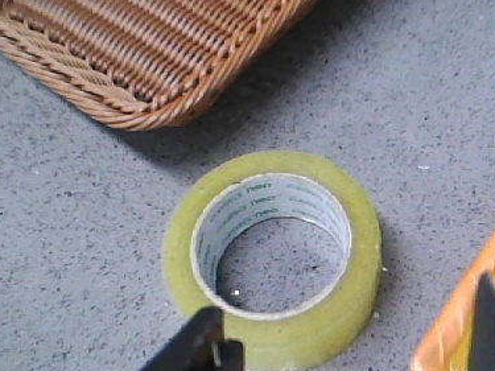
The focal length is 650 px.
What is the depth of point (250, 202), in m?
0.365
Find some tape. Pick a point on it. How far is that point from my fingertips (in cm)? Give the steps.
Where the fingertips would meet: pixel (355, 349), depth ≈ 11.7 cm
Tape: pixel (254, 189), depth ≈ 35.6 cm
Ahead = object depth - fingertip depth = 35.6 - 11.7 = 23.9 cm
Right of the fingertips ≈ -5.0 cm
Down from the fingertips ≈ -2.2 cm
Total distance = √(ahead² + right² + down²) = √(23.9² + (-5.0)² + (-2.2)²) = 24.5 cm
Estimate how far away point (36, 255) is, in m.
0.381
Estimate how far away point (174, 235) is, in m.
0.332
